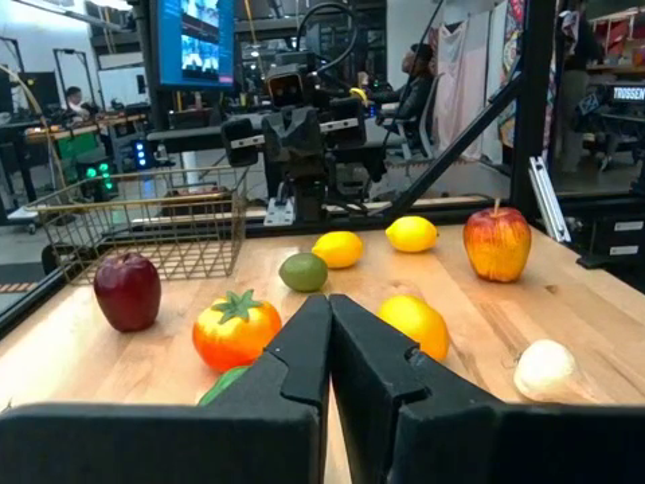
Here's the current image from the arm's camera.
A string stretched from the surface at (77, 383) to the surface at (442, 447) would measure 0.41 m.
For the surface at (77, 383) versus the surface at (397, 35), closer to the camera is the surface at (77, 383).
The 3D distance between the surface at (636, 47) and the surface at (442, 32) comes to 1.39 m.
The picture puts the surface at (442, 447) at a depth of 0.05 m.
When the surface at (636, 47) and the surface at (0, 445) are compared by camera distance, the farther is the surface at (636, 47).
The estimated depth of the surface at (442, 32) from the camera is 3.82 m.
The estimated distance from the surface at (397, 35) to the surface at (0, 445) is 4.74 m.
